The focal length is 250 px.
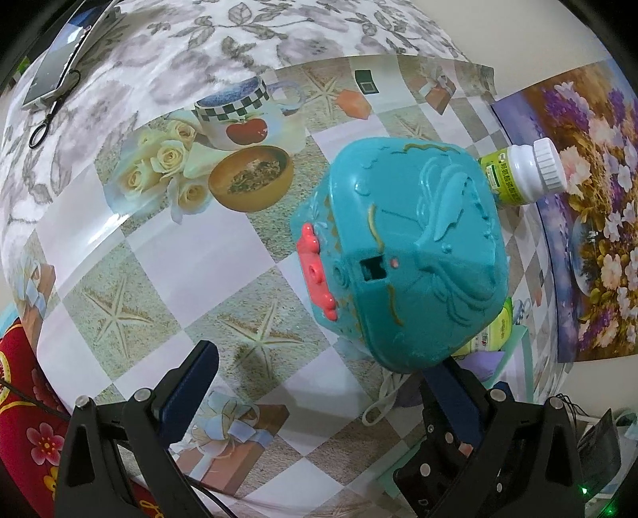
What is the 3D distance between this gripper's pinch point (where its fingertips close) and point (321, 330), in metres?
0.02

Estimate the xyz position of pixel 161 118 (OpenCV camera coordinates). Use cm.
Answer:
(-9.7, -9.6, 10.5)

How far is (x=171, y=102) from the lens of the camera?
0.12 meters

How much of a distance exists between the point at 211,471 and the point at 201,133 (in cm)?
22.5

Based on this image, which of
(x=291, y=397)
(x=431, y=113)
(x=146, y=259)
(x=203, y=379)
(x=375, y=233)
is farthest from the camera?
(x=431, y=113)

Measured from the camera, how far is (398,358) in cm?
6.9

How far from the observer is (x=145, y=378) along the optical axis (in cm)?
11.1

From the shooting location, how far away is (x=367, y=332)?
0.07m

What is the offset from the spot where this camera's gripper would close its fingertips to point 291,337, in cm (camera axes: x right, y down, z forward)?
(-1.6, 0.4, 1.3)

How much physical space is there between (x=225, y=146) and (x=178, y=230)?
2.26 inches

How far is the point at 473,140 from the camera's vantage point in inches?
8.59

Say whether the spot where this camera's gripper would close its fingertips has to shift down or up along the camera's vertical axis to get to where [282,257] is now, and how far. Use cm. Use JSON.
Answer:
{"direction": "up", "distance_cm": 4.4}

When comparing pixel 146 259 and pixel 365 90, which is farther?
pixel 365 90

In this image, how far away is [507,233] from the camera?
233 mm

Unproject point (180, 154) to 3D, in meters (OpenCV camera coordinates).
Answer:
(-0.081, -0.070, 0.114)

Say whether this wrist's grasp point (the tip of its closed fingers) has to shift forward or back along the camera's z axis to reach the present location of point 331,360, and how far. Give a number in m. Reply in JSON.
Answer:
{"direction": "forward", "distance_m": 0.022}

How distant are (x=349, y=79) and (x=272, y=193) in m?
0.13

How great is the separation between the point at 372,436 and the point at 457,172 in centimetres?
19.1

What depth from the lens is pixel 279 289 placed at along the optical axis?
142mm

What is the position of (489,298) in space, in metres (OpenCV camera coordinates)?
(0.067, 0.010, 0.079)

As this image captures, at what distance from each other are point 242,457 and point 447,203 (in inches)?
7.32

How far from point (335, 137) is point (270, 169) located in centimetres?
5.6

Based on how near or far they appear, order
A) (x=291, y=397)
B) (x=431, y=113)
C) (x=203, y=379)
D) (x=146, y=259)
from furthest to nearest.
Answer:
(x=431, y=113) > (x=291, y=397) > (x=146, y=259) > (x=203, y=379)

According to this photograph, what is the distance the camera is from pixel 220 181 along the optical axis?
12.7 centimetres

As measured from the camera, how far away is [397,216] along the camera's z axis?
2.57 inches

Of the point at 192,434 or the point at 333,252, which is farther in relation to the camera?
the point at 192,434
